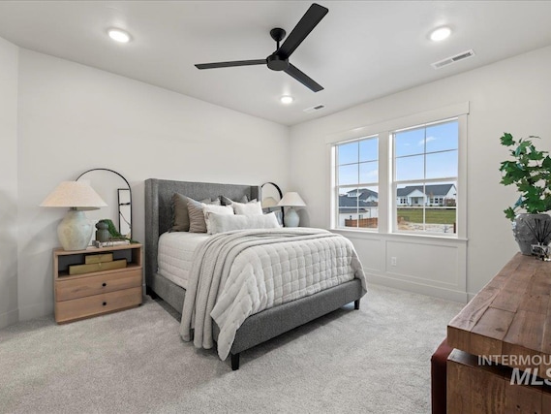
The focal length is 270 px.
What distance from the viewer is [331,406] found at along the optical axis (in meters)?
1.53

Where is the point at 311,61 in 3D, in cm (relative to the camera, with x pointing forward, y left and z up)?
(290, -39, 155)

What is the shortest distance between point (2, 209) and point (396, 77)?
14.1ft

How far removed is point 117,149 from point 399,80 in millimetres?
3515

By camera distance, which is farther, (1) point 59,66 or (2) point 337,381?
(1) point 59,66

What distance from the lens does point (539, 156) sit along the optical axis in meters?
1.62

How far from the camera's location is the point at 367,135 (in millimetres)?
3984

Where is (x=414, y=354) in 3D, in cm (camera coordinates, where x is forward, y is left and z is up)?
(202, -106, -112)

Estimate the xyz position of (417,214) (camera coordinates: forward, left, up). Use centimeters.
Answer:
(355, -191, -10)

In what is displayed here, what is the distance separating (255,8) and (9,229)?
2.98 m

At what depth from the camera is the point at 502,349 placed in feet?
2.05

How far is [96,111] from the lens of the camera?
320 centimetres

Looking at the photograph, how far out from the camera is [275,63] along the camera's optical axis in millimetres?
2342

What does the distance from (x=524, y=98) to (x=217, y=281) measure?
136 inches

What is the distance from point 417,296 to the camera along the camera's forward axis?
3.30 metres

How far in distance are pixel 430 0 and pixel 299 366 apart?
286 cm

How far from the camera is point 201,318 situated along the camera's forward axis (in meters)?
2.08

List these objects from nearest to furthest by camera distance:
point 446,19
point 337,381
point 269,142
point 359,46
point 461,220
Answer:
point 337,381
point 446,19
point 359,46
point 461,220
point 269,142

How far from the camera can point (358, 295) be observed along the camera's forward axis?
2825mm

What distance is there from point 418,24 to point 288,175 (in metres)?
3.27

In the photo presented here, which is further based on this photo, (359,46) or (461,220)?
(461,220)

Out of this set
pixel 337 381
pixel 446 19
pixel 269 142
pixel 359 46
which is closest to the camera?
pixel 337 381

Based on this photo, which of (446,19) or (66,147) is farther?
(66,147)
